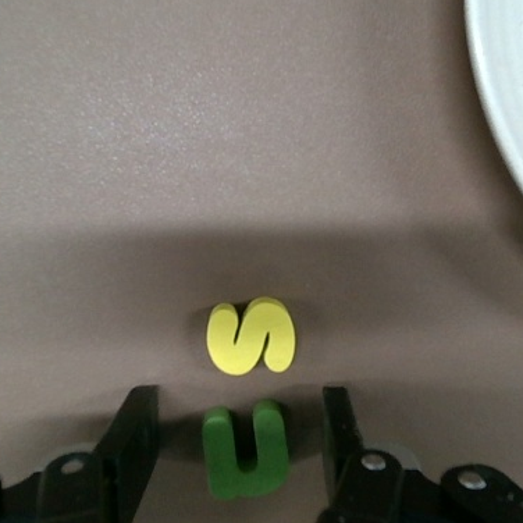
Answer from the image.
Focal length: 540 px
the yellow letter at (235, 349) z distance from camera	148 mm
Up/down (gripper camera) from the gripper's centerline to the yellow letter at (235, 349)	up
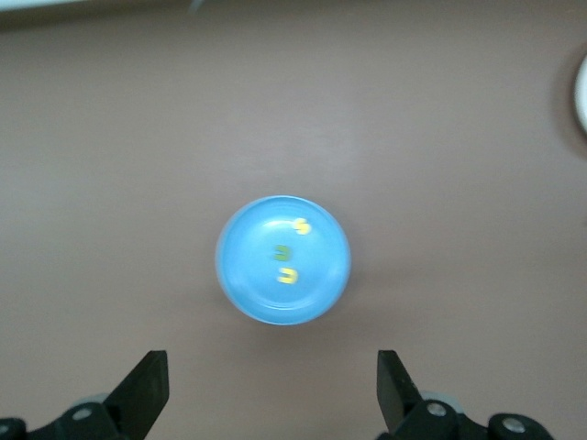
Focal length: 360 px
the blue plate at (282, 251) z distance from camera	555 mm
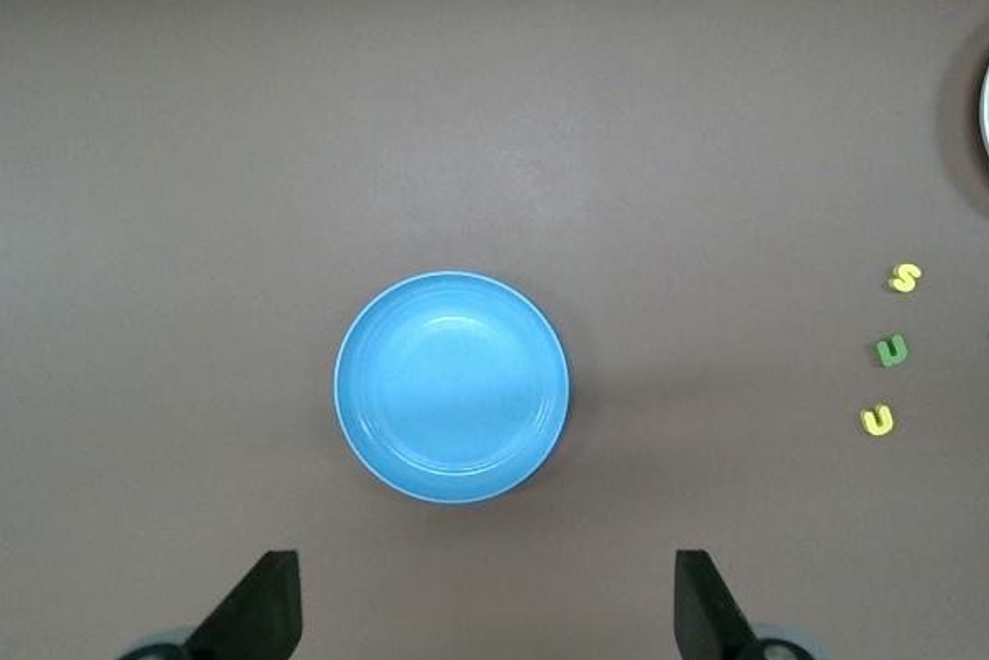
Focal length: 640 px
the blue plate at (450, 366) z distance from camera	551 mm
